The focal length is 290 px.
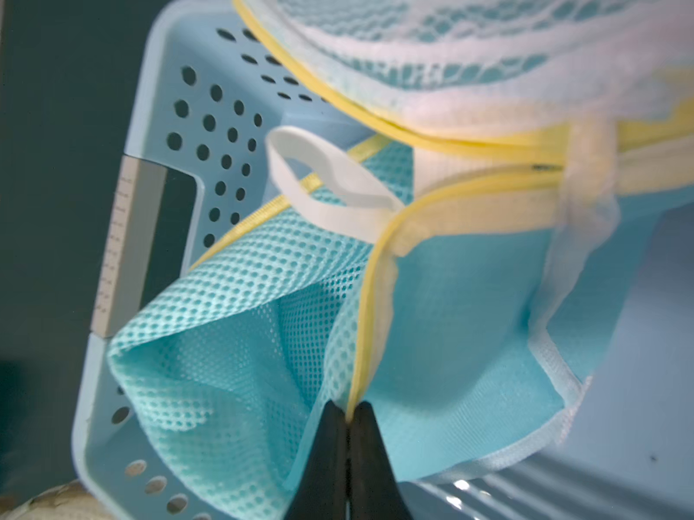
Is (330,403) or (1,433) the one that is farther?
(1,433)

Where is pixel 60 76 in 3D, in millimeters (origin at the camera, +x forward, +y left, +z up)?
(295, 299, 178)

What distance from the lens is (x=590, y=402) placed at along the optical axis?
5.37 inches

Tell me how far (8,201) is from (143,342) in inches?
15.49

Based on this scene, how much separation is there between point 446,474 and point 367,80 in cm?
15.5

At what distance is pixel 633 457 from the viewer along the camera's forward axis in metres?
0.131

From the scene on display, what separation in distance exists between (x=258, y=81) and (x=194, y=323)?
112 millimetres

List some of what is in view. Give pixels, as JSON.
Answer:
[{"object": "blue mesh laundry bag", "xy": [231, 350]}]

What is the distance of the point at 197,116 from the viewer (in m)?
0.131

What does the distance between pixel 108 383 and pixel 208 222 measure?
8.1 cm

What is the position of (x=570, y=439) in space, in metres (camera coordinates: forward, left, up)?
(0.139, -0.104, -0.078)

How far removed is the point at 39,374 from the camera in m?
0.298

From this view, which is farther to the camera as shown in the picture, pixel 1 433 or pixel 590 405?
pixel 1 433

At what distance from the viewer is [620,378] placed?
133mm

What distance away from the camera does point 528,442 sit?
0.433 ft

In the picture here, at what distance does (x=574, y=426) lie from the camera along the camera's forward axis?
0.139 m

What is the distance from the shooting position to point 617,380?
13.3 cm

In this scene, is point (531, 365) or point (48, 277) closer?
point (531, 365)
